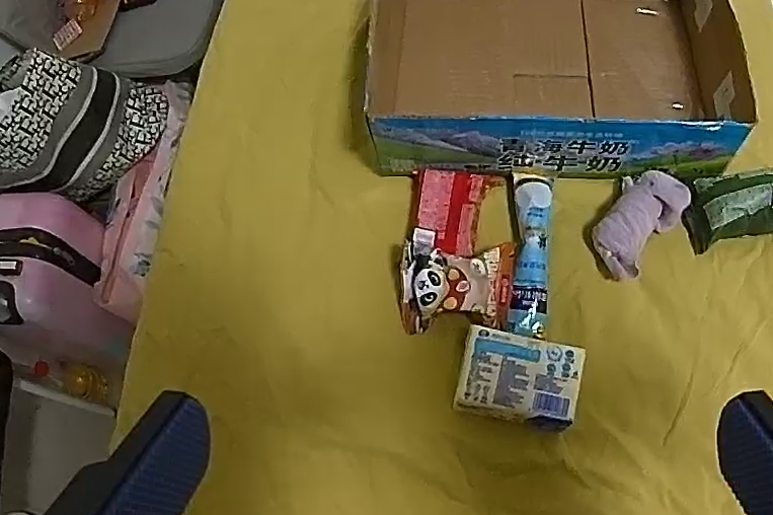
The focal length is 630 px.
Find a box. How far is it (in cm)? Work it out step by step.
Location: (515, 377)
Edges: (511, 419), (529, 337)
Apparent size = sqrt((529 - 511)^2 + (419 - 337)^2) = 84 px
Physical size ≈ 5.5 cm
Depth = focal length * physical size / apparent size = 630 * 5.5 / 84 = 41.2 cm
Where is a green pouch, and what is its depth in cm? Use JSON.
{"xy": [728, 204], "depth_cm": 43.5}
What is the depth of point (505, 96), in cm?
49.2
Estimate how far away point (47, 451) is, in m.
1.04
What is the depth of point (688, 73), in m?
0.49
